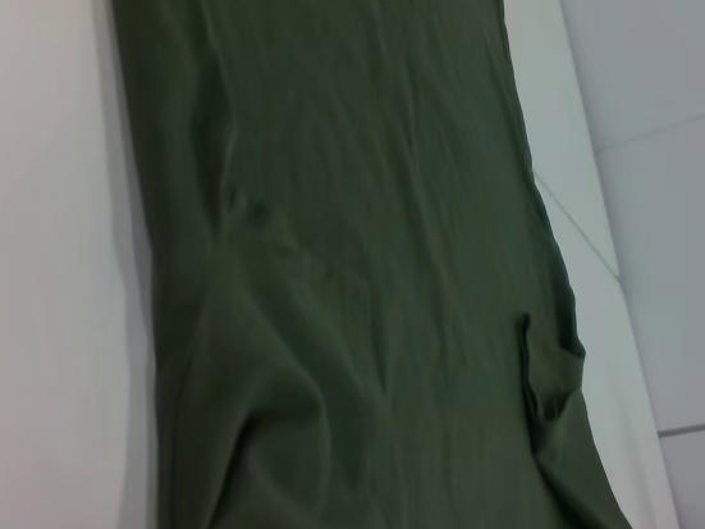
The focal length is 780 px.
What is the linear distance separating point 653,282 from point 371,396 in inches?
30.15

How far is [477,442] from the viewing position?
0.40m

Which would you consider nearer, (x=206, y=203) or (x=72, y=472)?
(x=72, y=472)

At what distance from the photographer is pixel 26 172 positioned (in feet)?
0.63

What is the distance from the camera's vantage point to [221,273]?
0.22 metres

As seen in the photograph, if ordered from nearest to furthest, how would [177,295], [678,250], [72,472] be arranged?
[72,472]
[177,295]
[678,250]

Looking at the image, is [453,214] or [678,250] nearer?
[453,214]

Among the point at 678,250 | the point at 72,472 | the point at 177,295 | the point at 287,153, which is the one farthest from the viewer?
the point at 678,250

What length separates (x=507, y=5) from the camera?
2.567 feet

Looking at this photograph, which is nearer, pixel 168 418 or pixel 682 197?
pixel 168 418

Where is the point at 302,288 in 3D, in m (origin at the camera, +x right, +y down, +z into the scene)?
(-0.018, 0.009, 0.277)

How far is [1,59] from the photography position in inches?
7.74

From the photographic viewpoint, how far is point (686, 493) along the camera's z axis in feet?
2.90

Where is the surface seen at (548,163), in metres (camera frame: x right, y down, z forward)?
(0.192, -0.099, 0.772)

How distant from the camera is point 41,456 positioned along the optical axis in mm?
174

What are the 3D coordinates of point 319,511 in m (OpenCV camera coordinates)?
(-0.010, 0.074, 0.231)

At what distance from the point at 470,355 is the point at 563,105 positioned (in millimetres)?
605

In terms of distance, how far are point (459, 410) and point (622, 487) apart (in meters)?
0.36

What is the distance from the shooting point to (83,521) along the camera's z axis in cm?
17.9

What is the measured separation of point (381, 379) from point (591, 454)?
28.4cm

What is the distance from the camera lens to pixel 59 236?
0.645 ft

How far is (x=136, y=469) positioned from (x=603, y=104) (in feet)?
3.30

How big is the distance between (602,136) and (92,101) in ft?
3.11
